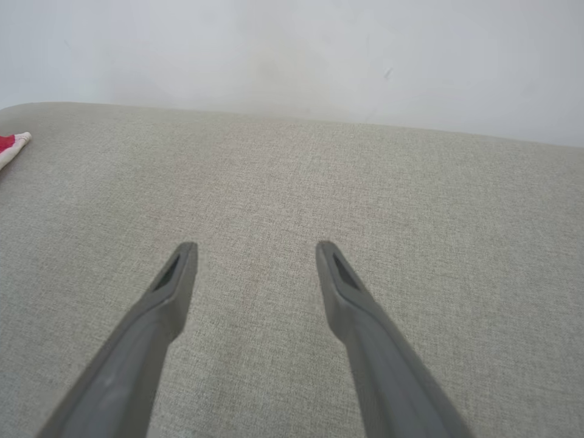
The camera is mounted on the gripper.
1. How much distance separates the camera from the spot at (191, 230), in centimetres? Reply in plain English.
The scene depth at the spot at (191, 230) is 21.7 centimetres.
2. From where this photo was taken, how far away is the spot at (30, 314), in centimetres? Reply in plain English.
The distance from the camera to the spot at (30, 314) is 17.6 centimetres.
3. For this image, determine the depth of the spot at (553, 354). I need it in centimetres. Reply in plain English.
Along the camera's viewing axis, the spot at (553, 354) is 16.4 centimetres out.
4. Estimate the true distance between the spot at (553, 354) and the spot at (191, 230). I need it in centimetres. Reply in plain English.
A straight line from the spot at (553, 354) to the spot at (191, 230) would be 22.8 centimetres long.
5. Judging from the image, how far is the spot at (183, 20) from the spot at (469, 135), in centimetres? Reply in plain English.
The spot at (183, 20) and the spot at (469, 135) sit about 42.7 centimetres from each other.
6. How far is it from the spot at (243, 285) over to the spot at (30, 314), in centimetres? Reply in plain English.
The real-world distance between the spot at (243, 285) and the spot at (30, 314) is approximately 14.1 centimetres.
